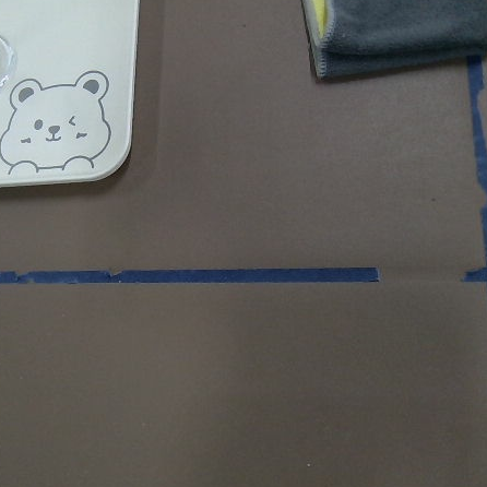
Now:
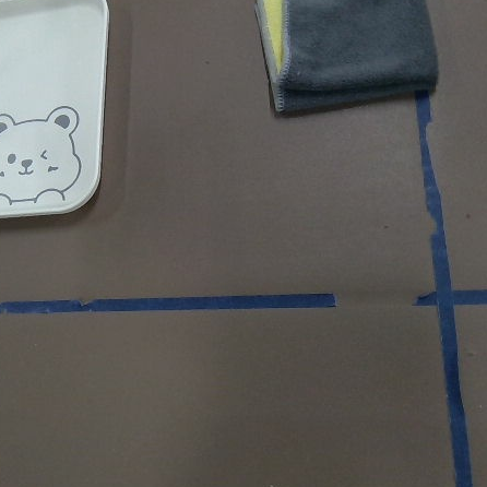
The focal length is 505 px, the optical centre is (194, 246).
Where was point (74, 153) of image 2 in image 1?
[104, 119]
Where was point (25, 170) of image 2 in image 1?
[52, 137]
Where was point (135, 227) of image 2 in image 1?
[167, 196]
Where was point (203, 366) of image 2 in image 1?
[237, 340]
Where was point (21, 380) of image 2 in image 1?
[47, 351]
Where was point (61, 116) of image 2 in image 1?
[90, 81]
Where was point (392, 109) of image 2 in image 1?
[442, 76]
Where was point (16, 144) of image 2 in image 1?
[44, 110]
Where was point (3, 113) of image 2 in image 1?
[30, 77]
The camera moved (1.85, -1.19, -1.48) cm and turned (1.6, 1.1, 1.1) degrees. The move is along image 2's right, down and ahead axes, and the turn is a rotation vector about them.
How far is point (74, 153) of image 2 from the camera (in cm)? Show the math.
Same point in image 1: (104, 119)
Lens distortion: small
With the camera's turn undone = (104, 119) rotated by (-1.6, -1.1, -1.1) degrees = (92, 135)
Shift in x = 92 - 74 = 18 px
Pixels from centre = 92 - 194 = -102 px
Depth = (focal length × move right - pixels from centre × move ahead) / shift = (505 × 1.85 - (-102) × (-1.48)) / 18 = (934.25 - 150.96) / 18 = 783.29 / 18 = 43.5 cm
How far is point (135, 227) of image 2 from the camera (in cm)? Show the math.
Same point in image 1: (167, 196)
Lens distortion: small
With the camera's turn undone = (167, 196) rotated by (-1.6, -1.1, -1.1) degrees = (157, 211)
Shift in x = 157 - 135 = 22 px
Pixels from centre = 157 - 194 = -37 px
Depth = (focal length × move right - pixels from centre × move ahead) / shift = (505 × 1.85 - (-37) × (-1.48)) / 22 = (934.25 - 54.76) / 22 = 879.49 / 22 = 40.0 cm
